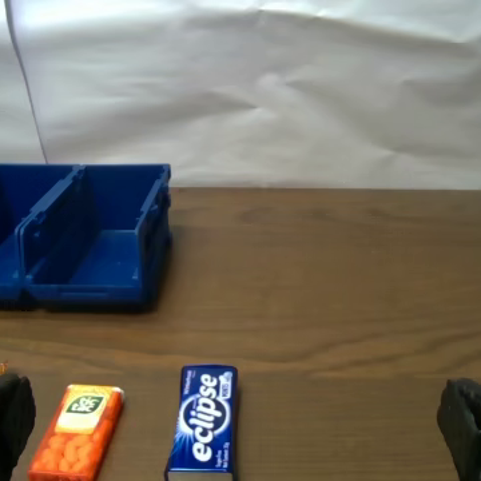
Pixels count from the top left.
The left/right displacement of the tray at (x=3, y=247) relative to the tool tip is 25.8 centimeters left.
From the viewpoint of this photo, the tray at (x=3, y=247) is 46.2 centimeters away.
